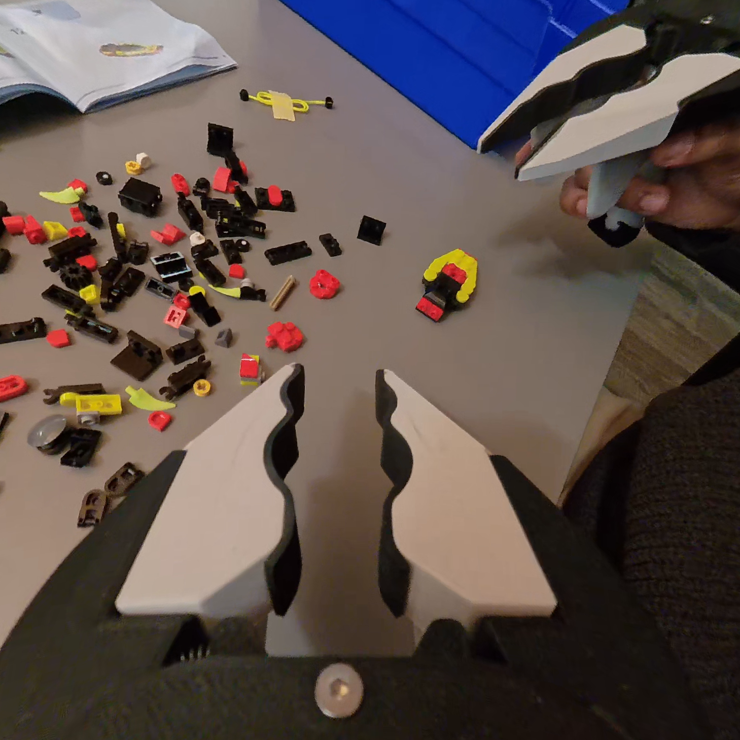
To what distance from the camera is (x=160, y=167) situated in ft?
0.85

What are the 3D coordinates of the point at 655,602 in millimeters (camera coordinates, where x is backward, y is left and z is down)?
(-168, -119, 98)

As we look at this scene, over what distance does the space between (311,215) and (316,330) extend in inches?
3.70

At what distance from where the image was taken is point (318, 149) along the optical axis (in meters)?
0.32

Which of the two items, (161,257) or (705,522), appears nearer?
(705,522)

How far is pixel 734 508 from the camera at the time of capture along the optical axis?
17.8cm

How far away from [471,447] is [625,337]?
1.71 meters

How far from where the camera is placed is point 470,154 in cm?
38.7

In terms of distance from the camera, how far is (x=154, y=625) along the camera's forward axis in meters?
0.06

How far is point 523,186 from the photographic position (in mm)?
385

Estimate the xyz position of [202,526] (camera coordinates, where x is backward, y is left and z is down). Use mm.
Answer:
(-72, 31, 29)

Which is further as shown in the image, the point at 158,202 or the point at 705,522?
the point at 158,202

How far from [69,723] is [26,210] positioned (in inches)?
9.97

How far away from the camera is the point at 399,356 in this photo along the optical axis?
240 millimetres

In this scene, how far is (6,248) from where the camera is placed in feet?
0.65

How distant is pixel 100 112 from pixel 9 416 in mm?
213

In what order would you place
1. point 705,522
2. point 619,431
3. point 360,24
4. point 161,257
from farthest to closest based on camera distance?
point 360,24 → point 619,431 → point 161,257 → point 705,522
